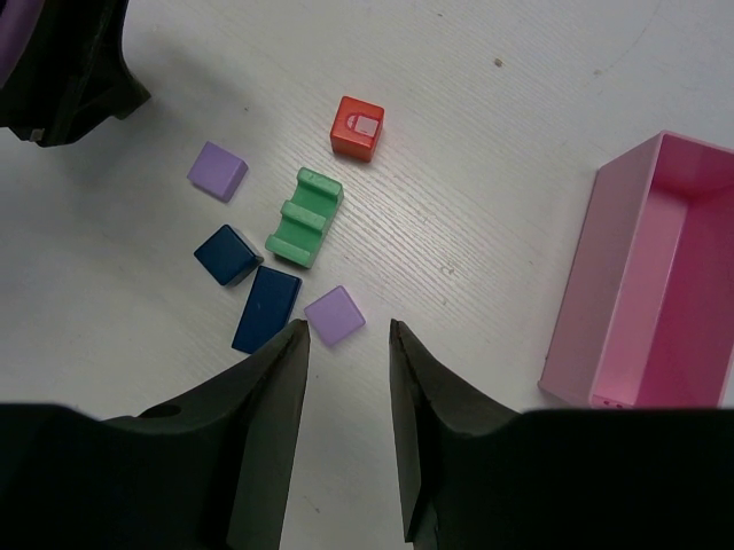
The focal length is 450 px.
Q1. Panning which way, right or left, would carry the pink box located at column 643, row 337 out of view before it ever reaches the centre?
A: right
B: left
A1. B

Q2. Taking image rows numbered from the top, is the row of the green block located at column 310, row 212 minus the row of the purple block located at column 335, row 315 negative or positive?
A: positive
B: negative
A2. B

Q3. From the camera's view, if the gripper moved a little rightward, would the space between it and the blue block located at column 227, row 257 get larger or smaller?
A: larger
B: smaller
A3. A

